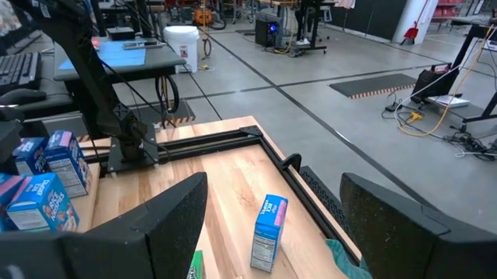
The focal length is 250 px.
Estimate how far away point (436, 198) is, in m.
1.75
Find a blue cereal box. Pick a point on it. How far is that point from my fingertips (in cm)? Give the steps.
Where the fingertips would meet: pixel (276, 182), depth ≈ 10.9 cm
Blue cereal box: pixel (269, 222), depth ≈ 39.2 cm
Forward = object depth - fingertip depth = 39.2 - 10.9 = 28.3 cm
Right of the fingertips ≈ 1.8 cm
Down from the fingertips ≈ 11.0 cm
Straight-line distance = √(forward² + right² + down²) = √(28.3² + 1.8² + 11.0²) = 30.4 cm
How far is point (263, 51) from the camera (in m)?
4.76
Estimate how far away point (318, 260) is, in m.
0.47
